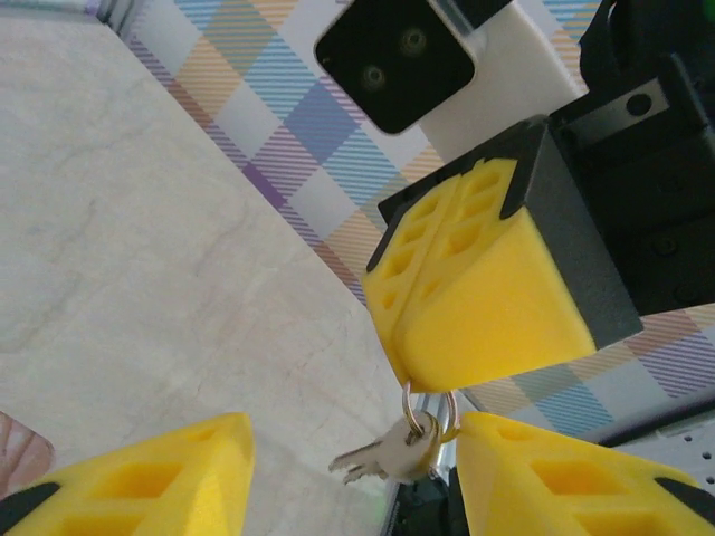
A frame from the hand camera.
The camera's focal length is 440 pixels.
How much space is there between your fingertips and the metal key at (x=403, y=455)? Round it. Use a full sentence. Measured from the fingertips, the metal key at (x=403, y=455) is 1 cm away.
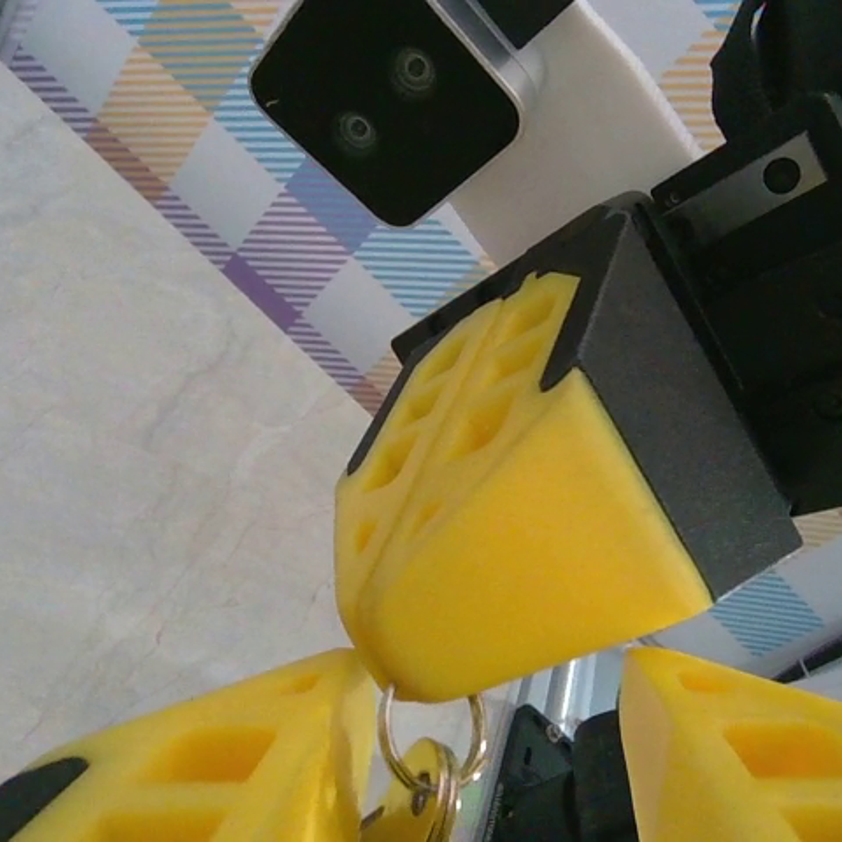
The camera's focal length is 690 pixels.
How much space is there between your fingertips and the metal key? Round it. Use a full sentence. Measured from the fingertips, the metal key is 2 cm away.
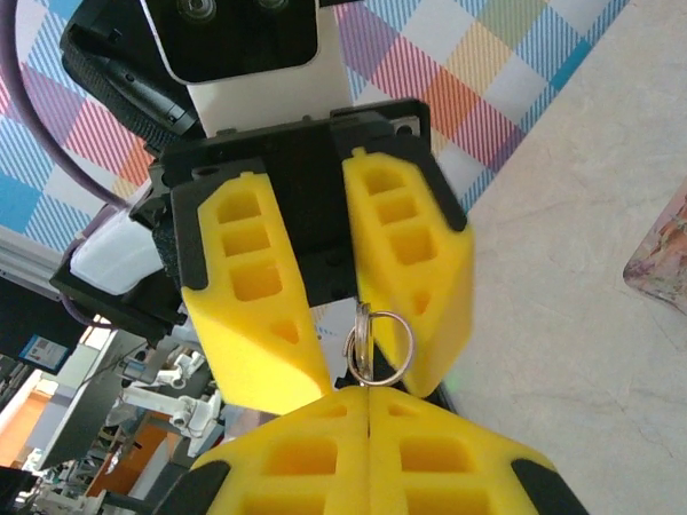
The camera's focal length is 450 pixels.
How much space is there between your fingertips and the decorated box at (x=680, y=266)? Round it. Use a full sentence. Measured from the fingertips, the decorated box is 31 cm away.
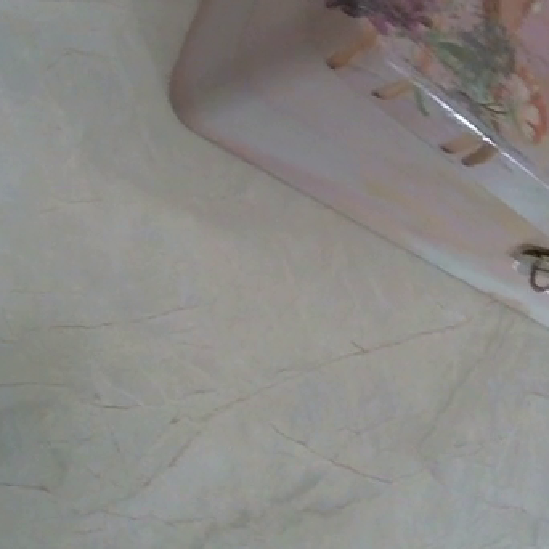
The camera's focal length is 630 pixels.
How much space is there between your fingertips and the deer-printed tin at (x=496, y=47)? Round it. Use a full sentence. Measured from the fingertips, the deer-printed tin is 11 cm away.
